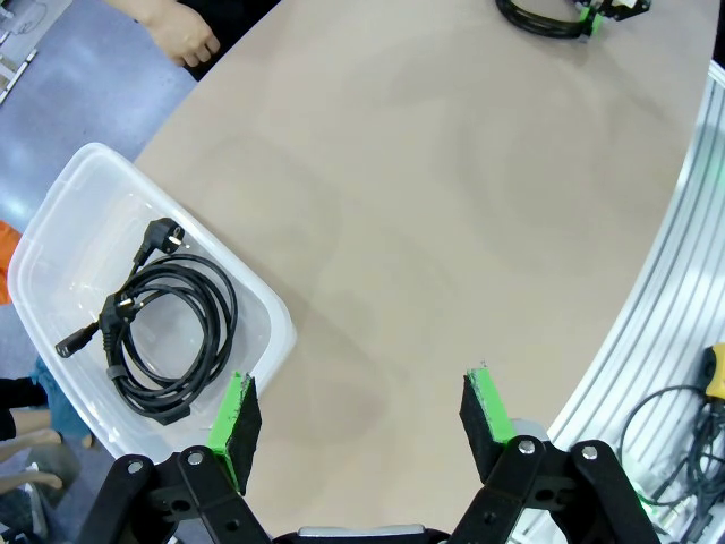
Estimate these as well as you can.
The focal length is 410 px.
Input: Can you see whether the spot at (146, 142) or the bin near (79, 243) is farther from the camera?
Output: The spot at (146, 142)
